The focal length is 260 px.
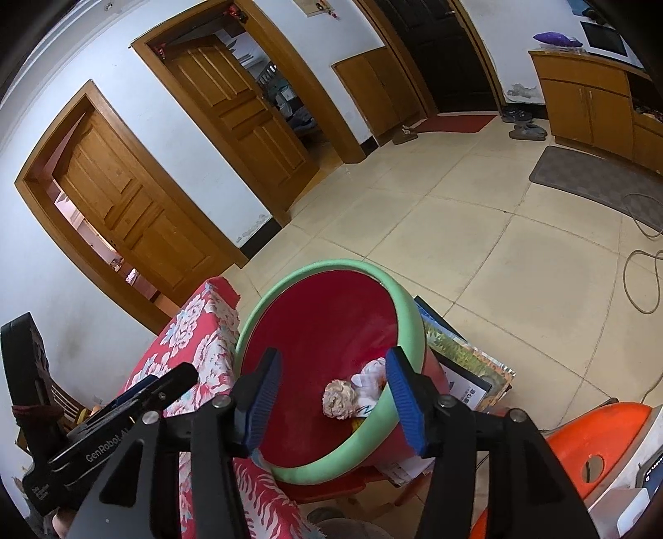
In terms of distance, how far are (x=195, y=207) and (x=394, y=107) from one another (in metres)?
1.943

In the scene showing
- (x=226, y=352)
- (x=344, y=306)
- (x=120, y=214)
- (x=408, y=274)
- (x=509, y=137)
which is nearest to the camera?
(x=226, y=352)

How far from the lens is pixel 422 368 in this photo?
6.97 inches

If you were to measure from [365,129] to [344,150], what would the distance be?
0.925 ft

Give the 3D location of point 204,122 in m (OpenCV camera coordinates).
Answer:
(-0.873, -1.123, 1.297)

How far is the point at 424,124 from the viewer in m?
1.937

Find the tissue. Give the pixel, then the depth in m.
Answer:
(340,400), 0.385 m

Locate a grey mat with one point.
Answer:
(597, 183)

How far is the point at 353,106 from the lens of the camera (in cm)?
177.4

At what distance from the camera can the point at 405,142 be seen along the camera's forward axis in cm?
183.5

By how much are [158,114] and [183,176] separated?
0.527 metres

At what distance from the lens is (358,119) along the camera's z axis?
185.0 cm

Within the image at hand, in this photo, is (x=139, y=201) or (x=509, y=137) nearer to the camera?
(x=509, y=137)

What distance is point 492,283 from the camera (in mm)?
714

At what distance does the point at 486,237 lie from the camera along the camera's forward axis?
0.836m

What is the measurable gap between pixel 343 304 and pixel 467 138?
1.785 m

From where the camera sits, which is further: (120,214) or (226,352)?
(120,214)

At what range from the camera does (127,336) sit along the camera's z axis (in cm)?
150.9

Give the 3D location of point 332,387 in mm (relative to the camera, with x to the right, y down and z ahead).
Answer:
(-1, 165, 402)

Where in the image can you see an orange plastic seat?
(601,435)
